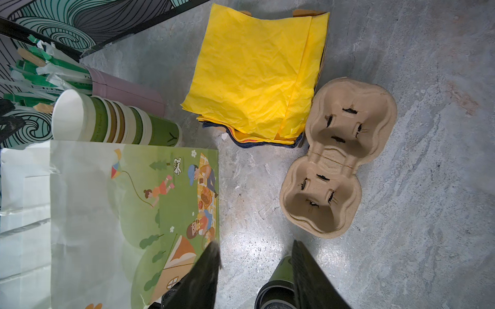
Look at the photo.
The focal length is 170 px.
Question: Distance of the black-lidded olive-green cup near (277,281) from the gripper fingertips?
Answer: 0.196 meters

